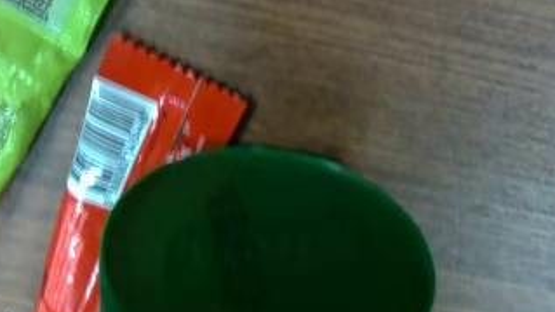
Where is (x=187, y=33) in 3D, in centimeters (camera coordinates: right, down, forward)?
(-2.0, -2.7, 12.6)

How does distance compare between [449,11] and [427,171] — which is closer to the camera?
[449,11]

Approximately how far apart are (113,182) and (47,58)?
3.4cm

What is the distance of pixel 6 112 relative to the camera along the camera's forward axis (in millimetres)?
133

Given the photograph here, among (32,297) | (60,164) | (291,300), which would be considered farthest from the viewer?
(32,297)

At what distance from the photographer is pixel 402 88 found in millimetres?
129

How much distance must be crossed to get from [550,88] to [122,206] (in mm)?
96

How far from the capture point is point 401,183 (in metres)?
0.14

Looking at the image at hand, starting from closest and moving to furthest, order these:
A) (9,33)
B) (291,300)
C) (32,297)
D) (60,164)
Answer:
(291,300), (9,33), (60,164), (32,297)

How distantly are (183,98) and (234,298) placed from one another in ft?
0.17

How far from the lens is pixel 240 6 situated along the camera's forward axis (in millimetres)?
121

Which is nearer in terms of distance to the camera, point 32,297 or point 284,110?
point 284,110

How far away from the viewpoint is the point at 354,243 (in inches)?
4.51

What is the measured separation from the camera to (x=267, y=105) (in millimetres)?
134

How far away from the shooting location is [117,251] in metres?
0.11

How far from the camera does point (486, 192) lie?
0.468 ft

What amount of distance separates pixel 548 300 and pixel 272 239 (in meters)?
0.09

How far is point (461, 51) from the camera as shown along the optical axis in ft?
0.40

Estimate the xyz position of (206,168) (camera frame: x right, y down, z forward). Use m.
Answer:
(-0.016, 0.003, 0.128)

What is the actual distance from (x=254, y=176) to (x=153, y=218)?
0.084 ft

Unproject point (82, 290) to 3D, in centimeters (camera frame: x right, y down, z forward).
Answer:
(-5.5, 3.8, 15.9)

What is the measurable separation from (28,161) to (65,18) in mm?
47

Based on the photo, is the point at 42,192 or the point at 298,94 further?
the point at 42,192
